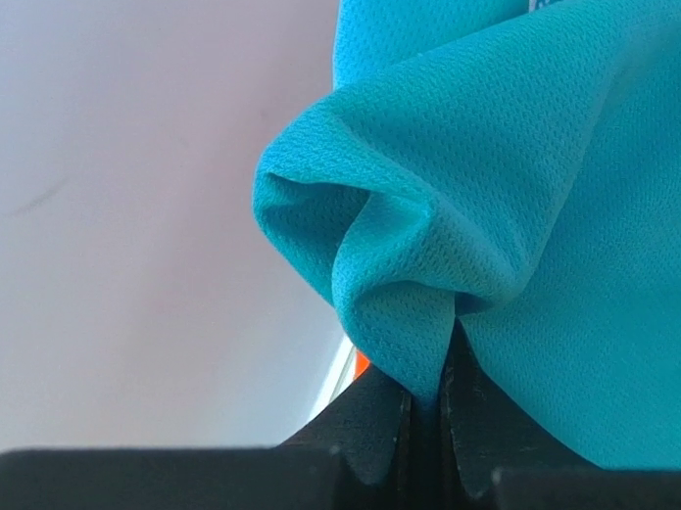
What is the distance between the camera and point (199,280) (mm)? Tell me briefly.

Close to 375 mm.

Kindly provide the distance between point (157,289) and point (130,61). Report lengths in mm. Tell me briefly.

Roughly 121 mm.

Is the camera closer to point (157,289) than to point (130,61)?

No.

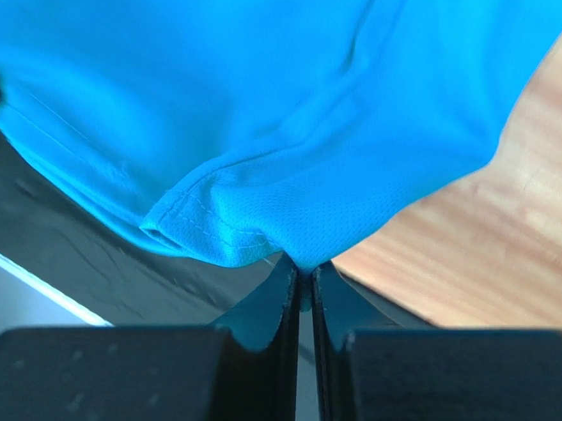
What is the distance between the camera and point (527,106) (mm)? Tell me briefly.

Close to 174 mm.

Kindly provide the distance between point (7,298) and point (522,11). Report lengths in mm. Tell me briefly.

Roughly 361 mm.

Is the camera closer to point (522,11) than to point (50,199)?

Yes.

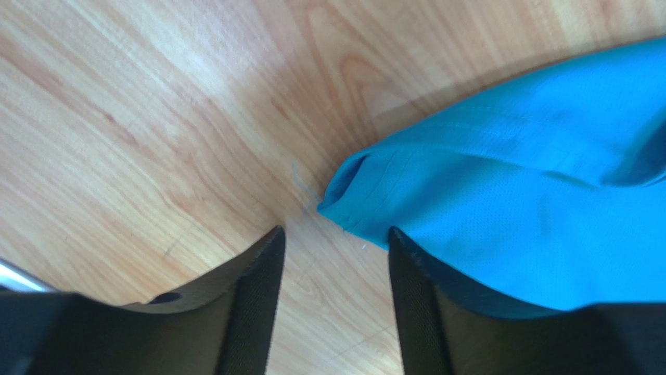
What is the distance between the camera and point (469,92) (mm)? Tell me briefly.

Close to 132 mm.

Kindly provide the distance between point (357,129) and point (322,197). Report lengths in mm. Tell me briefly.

Roughly 33 mm.

